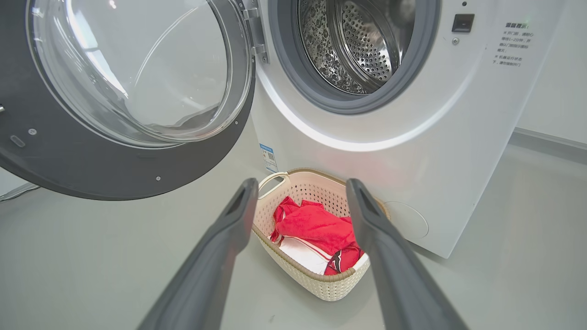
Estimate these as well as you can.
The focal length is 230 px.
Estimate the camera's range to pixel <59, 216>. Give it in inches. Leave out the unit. 32.6
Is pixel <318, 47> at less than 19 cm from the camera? no
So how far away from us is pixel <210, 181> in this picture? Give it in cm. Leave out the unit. 87.6
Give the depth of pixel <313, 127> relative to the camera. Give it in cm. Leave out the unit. 54.8
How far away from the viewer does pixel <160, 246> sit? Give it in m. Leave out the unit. 0.649
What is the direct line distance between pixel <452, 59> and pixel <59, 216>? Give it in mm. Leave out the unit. 1267
